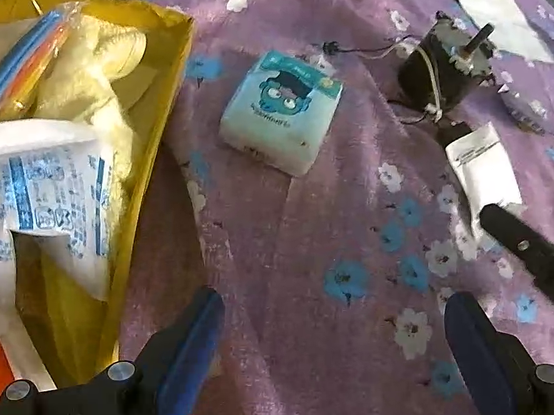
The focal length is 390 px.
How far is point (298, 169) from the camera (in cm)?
20.3
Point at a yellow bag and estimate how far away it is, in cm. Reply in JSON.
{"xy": [163, 43], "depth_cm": 18.2}
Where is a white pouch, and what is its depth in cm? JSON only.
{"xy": [485, 169], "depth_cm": 25.1}
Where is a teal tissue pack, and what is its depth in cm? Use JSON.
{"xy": [282, 113], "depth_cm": 20.4}
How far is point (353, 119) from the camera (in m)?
0.242
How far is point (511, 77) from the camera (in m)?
0.378
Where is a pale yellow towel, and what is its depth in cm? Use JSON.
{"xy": [99, 69], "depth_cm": 14.3}
